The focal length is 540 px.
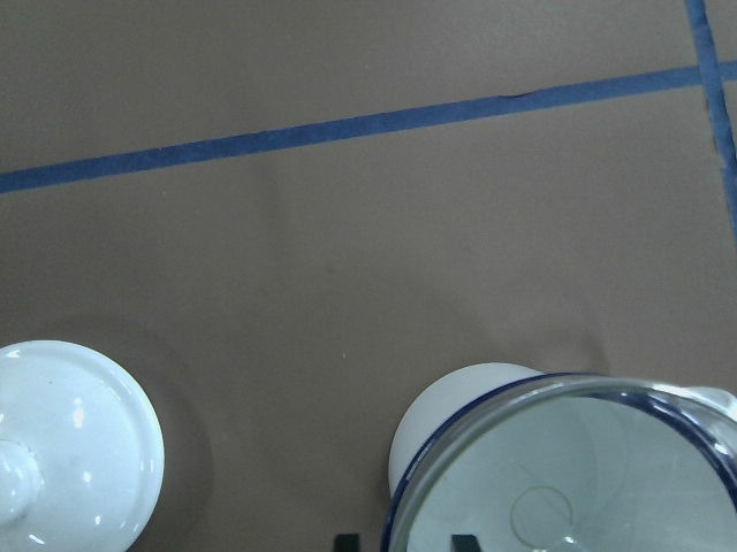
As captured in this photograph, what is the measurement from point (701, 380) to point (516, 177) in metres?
0.130

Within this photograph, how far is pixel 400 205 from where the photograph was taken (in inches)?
10.09

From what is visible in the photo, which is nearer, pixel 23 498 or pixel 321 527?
pixel 23 498

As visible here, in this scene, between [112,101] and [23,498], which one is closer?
[23,498]

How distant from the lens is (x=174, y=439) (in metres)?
0.250

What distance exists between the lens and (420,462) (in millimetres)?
159

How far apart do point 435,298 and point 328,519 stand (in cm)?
11.4

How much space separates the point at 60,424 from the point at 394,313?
152mm

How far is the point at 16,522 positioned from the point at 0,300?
101 mm

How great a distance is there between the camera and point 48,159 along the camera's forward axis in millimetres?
256

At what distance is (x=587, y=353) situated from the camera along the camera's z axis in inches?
9.96

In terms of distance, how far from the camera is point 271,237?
0.255 metres

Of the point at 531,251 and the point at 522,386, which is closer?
the point at 522,386

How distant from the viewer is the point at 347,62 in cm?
26.0

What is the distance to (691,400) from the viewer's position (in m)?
0.174

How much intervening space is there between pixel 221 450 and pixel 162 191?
12.5 centimetres

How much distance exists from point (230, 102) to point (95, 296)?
0.369 feet

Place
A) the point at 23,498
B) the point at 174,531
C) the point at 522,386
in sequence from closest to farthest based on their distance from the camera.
the point at 522,386 < the point at 23,498 < the point at 174,531

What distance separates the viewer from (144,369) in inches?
9.91

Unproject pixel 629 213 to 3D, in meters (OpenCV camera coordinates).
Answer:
(0.125, -0.032, 0.257)

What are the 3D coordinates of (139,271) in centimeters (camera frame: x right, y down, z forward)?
(-10.8, -0.3, 25.4)

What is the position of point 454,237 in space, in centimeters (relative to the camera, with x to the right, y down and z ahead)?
(4.1, -2.0, 25.6)

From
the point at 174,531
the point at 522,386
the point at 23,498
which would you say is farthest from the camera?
the point at 174,531
